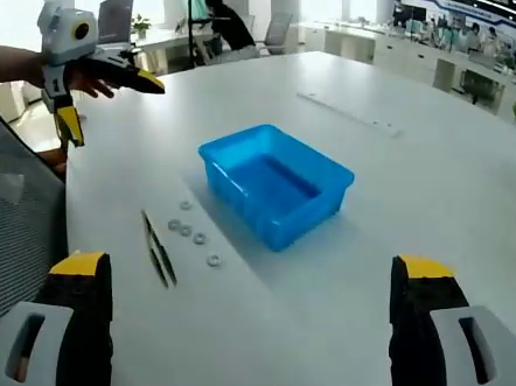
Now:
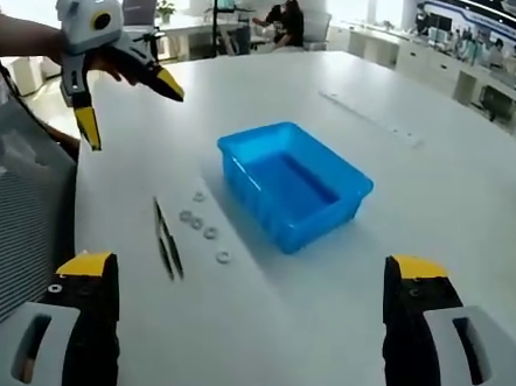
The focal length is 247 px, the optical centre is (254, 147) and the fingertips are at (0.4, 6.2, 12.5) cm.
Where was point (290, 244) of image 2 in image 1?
[277, 242]
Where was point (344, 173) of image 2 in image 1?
[326, 168]
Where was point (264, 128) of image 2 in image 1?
[244, 133]
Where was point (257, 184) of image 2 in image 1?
[240, 187]
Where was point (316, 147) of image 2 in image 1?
[297, 146]
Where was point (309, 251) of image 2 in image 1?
[297, 247]
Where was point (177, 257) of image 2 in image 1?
[169, 264]
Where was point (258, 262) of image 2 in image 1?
[247, 263]
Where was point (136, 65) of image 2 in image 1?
[115, 71]
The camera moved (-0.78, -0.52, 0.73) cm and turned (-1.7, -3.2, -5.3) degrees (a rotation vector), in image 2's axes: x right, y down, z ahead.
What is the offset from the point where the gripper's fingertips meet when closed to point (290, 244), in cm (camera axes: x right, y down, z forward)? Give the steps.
Match in image 1: (277, 242)
Lens distortion: small
Without the rotation = (277, 242) rotated by (1.7, 3.2, 5.3) degrees = (282, 237)
Shift in x = 282 - 290 = -8 px, too small to triangulate
Estimated depth: about 22.0 cm
Right of the camera: about 3.4 cm
Down from the camera: about 9.2 cm
From the fingertips = (right, down, depth) - fingertips = (3.4, 9.2, 22.0) - (0.4, 6.2, 12.5) = (3.0, 3.0, 9.5) cm
Between the fingers? no
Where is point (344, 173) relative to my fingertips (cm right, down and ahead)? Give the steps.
Match in image 1: (326, 168)
Lens distortion: small
Without the rotation = (326, 168) rotated by (1.7, 3.2, 5.3) degrees = (339, 168)
Shift in x = 339 - 344 = -5 px, too small to triangulate
Estimated depth: about 28.4 cm
Right of the camera: about 10.9 cm
Down from the camera: about 3.1 cm
From the fingertips = (right, down, depth) - fingertips = (10.9, 3.1, 28.4) - (0.4, 6.2, 12.5) = (10.5, -3.1, 15.9) cm
Between the fingers? no
